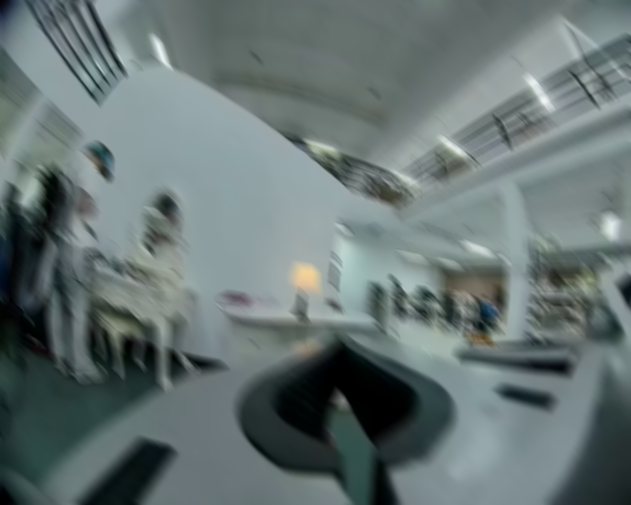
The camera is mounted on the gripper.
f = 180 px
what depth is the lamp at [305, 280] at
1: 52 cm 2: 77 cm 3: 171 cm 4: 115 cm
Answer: 4
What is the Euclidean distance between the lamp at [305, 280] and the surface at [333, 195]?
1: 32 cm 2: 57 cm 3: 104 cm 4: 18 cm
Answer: 3
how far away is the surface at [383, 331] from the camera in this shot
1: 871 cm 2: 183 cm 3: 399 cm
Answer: 3
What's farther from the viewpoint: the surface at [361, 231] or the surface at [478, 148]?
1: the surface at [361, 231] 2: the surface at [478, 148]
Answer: 1
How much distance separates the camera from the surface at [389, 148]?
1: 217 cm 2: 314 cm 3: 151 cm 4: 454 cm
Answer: 4
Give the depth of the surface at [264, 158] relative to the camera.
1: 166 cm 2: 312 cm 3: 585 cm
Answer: 1
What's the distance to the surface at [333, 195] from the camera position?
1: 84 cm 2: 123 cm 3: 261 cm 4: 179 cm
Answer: 4
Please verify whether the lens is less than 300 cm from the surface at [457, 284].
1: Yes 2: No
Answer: 2
